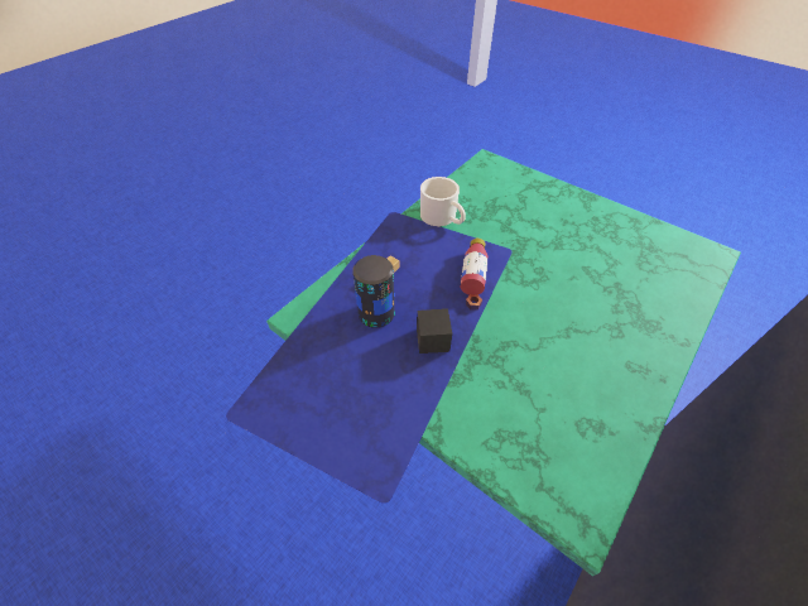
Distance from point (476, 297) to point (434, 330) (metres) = 0.139
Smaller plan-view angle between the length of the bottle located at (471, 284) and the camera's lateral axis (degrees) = 79
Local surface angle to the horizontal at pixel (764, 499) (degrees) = 90
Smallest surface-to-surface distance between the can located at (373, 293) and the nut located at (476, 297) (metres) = 0.133
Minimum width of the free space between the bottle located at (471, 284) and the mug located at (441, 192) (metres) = 0.056
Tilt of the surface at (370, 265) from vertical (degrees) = 90
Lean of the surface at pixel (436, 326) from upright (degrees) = 90
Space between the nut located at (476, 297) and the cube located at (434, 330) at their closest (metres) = 0.061
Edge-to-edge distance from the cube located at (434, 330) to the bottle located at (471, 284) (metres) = 0.085
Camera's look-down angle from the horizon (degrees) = 50
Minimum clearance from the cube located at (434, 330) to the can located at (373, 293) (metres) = 0.046
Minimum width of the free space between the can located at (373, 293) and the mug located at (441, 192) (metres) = 0.237
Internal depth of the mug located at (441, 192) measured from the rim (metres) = 0.066
